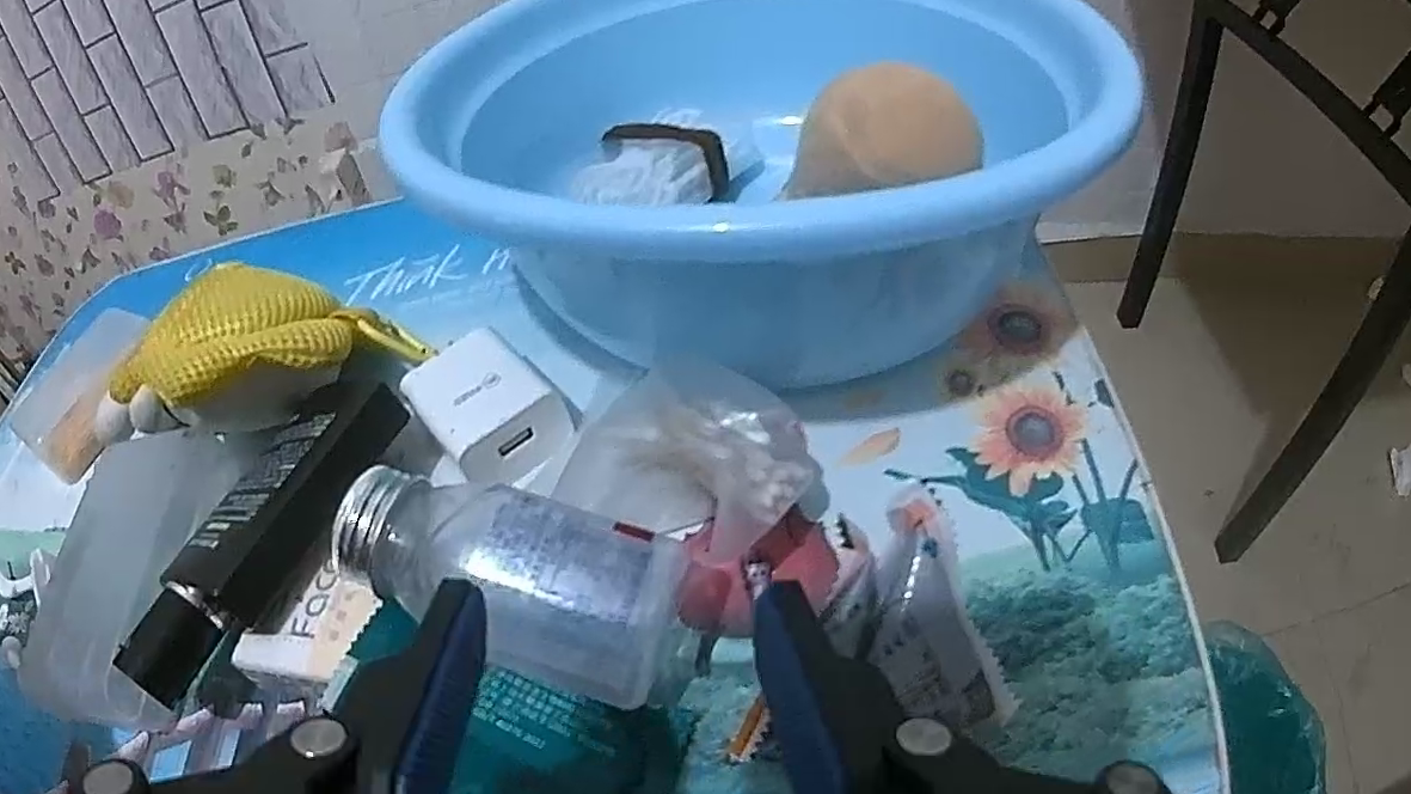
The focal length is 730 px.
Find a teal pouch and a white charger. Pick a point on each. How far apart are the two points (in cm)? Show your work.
Teal pouch: pixel (565, 782), depth ≈ 15.2 cm
White charger: pixel (485, 404), depth ≈ 21.9 cm
Difference in the image plane ≈ 9.1 cm
Depth difference = 21.9 - 15.2 = 6.7 cm
Straight-line distance = √(difference in the image plane² + depth difference²) = √(9.1² + 6.7²) = 11.3 cm
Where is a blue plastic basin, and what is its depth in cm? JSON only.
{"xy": [810, 292], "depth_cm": 17.3}
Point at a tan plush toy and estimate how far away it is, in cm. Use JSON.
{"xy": [890, 124], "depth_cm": 14.2}
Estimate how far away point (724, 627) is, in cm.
18.2
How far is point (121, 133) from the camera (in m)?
0.85
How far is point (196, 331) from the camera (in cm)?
22.1
